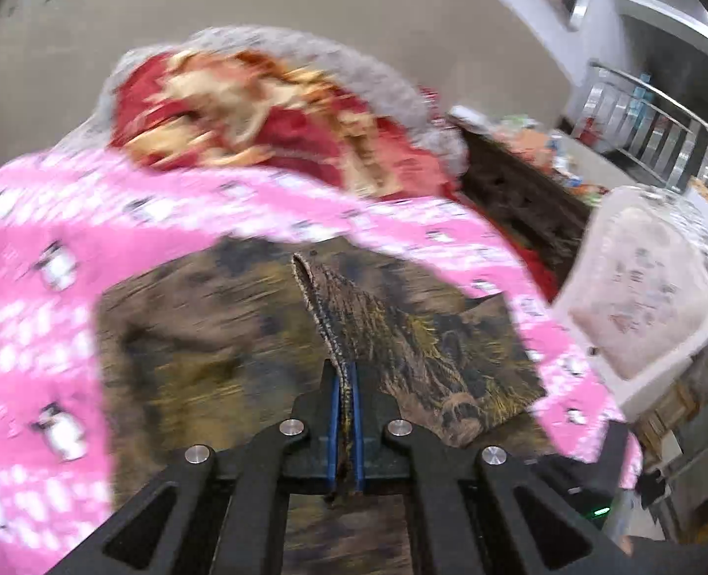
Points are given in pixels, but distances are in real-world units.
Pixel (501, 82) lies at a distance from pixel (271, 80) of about 1349 mm.
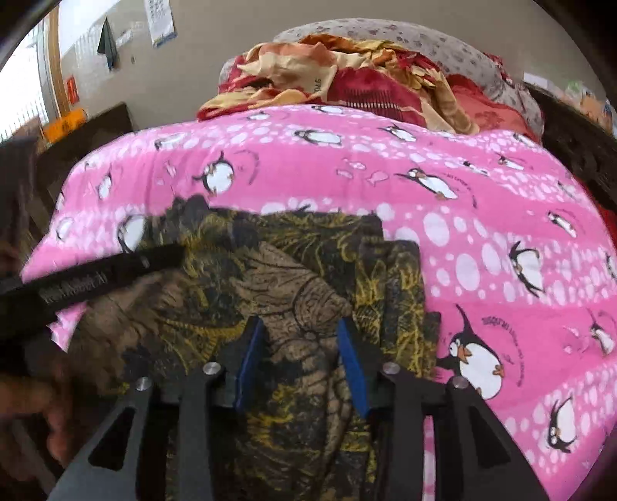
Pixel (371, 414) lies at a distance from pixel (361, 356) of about 26 mm.
